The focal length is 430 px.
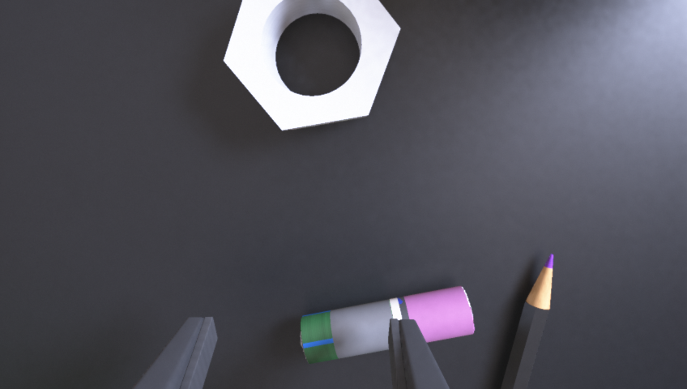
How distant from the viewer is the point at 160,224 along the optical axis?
0.446ft

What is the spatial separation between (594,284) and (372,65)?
9.8 cm

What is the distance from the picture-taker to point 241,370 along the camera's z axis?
14.3 centimetres

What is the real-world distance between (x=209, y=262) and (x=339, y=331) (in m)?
0.047

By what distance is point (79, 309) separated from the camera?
14.1 centimetres

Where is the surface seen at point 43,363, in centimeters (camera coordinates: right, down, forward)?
(-9.9, 5.6, 14.4)

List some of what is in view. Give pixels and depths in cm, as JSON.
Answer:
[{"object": "battery", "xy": [373, 323], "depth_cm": 12.6}, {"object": "nut", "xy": [260, 58], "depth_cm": 10.8}]

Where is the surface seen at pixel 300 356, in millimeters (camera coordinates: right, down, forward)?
(-14, 53, 142)

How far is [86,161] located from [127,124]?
18 mm

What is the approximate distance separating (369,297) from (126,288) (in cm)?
7.8

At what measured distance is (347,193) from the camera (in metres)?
0.133

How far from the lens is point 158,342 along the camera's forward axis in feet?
0.465

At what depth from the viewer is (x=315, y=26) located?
0.413 feet

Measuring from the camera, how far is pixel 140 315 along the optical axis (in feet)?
0.461

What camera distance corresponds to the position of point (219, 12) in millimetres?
126
